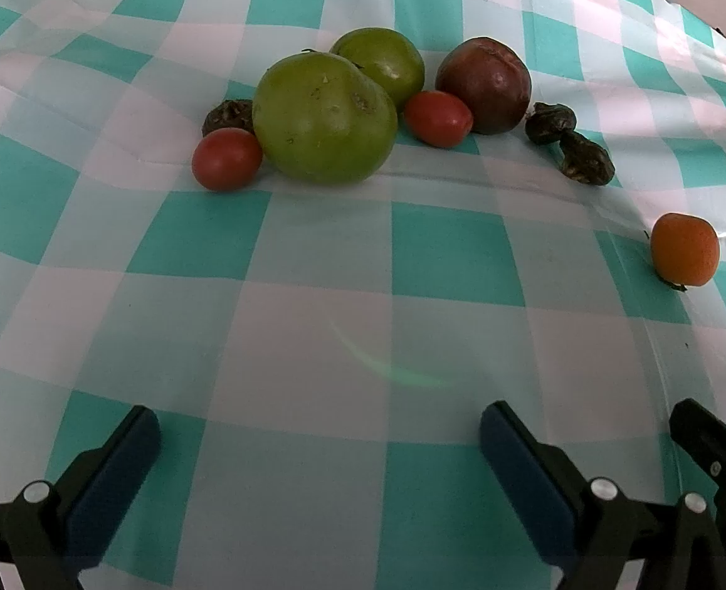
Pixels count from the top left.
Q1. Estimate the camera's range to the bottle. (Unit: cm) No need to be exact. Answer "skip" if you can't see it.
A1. skip

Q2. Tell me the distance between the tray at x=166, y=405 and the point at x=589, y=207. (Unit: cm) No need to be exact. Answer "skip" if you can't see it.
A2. skip

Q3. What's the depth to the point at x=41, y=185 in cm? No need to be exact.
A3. 14

